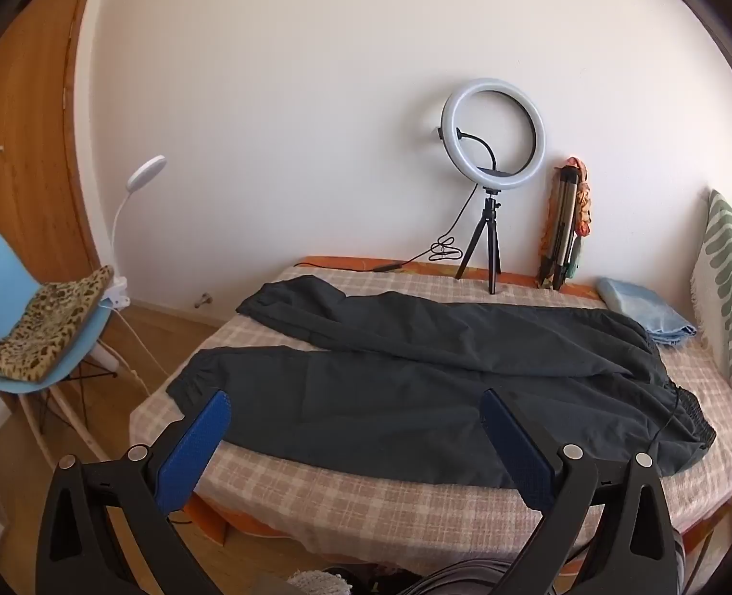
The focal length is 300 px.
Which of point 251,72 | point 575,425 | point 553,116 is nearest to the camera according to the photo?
point 575,425

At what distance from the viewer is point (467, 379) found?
377mm

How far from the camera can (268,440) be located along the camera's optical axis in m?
0.306

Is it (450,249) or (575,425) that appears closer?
(575,425)

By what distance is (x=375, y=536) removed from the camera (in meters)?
0.214

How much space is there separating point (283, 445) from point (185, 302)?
3.658 ft

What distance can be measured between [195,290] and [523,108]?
1279 millimetres

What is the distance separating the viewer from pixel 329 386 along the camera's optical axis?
0.384 metres

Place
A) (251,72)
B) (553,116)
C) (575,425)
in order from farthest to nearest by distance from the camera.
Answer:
(251,72) > (553,116) > (575,425)

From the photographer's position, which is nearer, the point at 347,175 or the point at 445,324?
the point at 445,324

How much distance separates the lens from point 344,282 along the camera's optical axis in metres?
0.669

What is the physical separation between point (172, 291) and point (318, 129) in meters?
0.991

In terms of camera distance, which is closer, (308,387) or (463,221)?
(308,387)

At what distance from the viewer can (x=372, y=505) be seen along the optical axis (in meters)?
0.243

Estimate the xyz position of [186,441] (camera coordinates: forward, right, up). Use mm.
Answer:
(69, -54, -43)

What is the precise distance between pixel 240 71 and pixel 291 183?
0.399 m

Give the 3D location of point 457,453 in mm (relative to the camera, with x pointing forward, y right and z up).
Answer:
(284, 102, -172)

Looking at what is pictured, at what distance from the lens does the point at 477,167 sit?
54.9 cm

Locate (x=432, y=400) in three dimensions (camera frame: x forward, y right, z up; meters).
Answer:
(0.353, 0.085, -0.131)

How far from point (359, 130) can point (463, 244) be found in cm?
38.4

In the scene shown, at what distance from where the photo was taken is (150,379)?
0.862 m

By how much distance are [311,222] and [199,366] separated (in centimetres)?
51.5

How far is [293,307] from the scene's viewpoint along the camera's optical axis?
558mm
